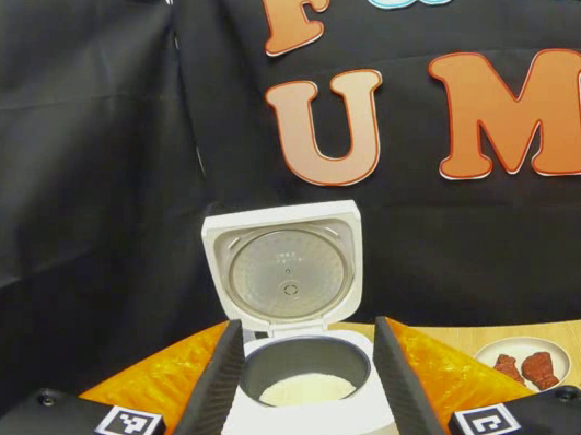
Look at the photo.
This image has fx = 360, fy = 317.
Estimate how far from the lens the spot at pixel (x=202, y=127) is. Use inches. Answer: 43.0
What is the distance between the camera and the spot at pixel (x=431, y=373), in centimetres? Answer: 10.4
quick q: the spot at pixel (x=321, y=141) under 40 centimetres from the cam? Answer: No
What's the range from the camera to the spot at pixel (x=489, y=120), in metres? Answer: 0.624
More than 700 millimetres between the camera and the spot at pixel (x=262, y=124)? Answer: Yes
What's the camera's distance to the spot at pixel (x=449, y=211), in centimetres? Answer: 73.7
